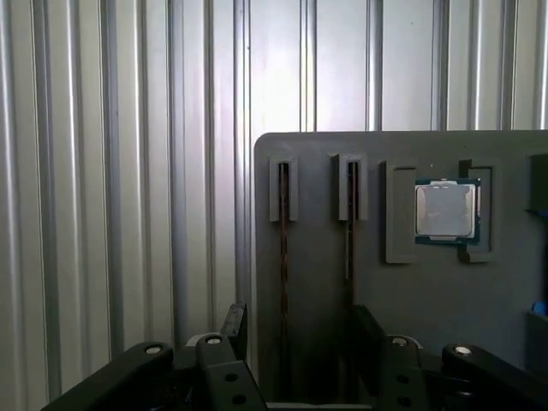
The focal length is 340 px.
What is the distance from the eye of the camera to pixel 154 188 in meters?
0.202

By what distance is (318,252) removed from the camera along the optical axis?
19.8 centimetres

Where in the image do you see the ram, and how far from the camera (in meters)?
(283, 257), 0.188 meters

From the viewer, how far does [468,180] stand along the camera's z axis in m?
0.184

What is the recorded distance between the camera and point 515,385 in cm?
8.2

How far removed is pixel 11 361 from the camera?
0.681 ft

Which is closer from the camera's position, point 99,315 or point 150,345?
point 150,345

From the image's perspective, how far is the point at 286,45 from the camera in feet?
0.648

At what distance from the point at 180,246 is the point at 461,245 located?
0.165 m

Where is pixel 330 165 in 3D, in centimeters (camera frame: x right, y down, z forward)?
(3.2, -2.5, 19.4)

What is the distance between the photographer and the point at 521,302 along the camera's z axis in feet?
0.653

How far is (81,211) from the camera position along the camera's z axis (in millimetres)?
203

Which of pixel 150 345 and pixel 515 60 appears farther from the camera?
pixel 515 60

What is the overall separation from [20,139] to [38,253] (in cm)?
7.0

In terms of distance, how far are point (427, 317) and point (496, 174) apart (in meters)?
0.090

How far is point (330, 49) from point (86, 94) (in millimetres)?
146

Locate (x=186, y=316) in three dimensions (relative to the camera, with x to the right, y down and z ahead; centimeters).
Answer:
(-5.4, 6.6, 20.6)
